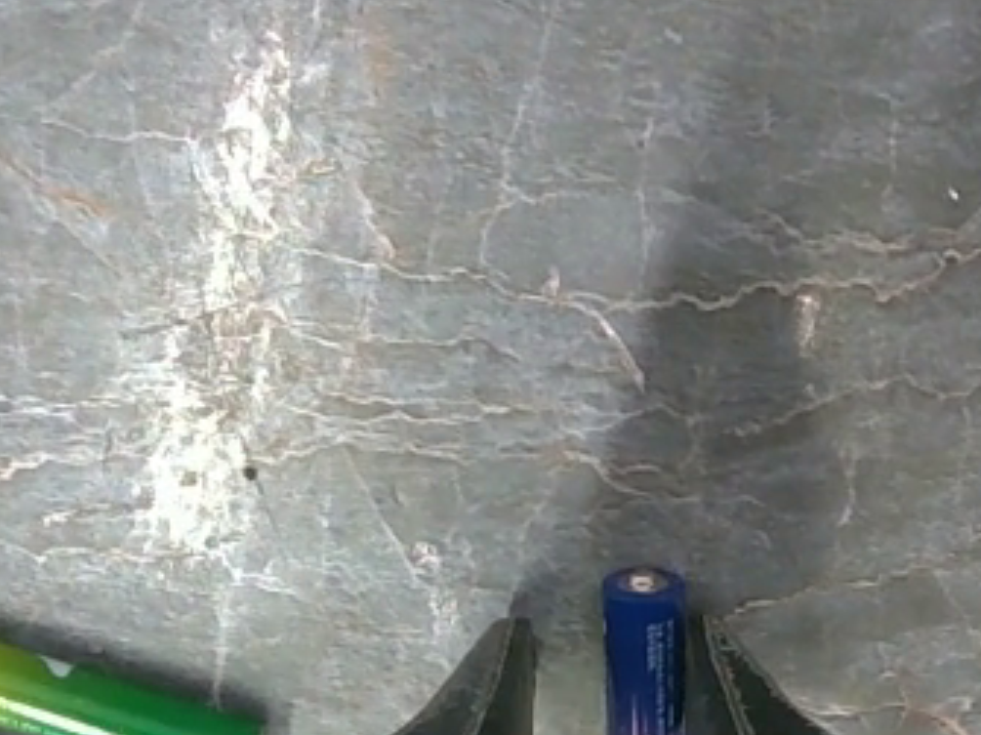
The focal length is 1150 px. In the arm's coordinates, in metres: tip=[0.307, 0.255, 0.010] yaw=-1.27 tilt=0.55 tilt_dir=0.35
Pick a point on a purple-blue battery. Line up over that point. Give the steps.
Purple-blue battery: at (642, 598)
Going straight down, the gripper lands at: (604, 639)
Error right in the picture ≈ 0.005 m
Error up in the picture ≈ 0.007 m
Picture right, in the arm's axes = (cos(yaw), sin(yaw)) = (cos(-1.27), sin(-1.27)) = (0.296, -0.955)
Picture up, in the arm's axes = (-sin(yaw), cos(yaw)) = (0.955, 0.296)
Move = error right × picture right + error up × picture up = 0.005 × (0.296, -0.955) + 0.007 × (0.955, 0.296) = (0.008, -0.003) m
New position = tip + move = (0.307, 0.255) + (0.008, -0.003) = (0.315, 0.252) m
Length of the move = √(0.008² + (-0.003)²) = 0.009 m
Lined up before moving (within 0.02 m)? 0.009 < 0.02, so yes
